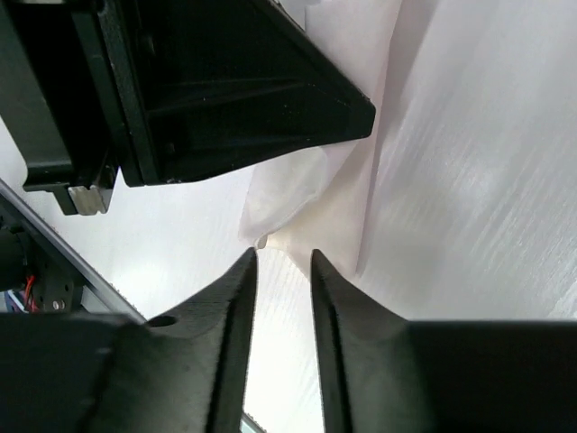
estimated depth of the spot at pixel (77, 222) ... 32.0 centimetres
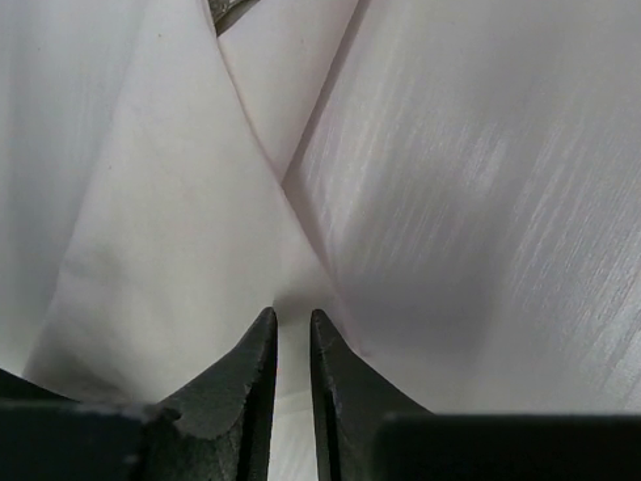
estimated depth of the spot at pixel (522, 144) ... 12.0 centimetres
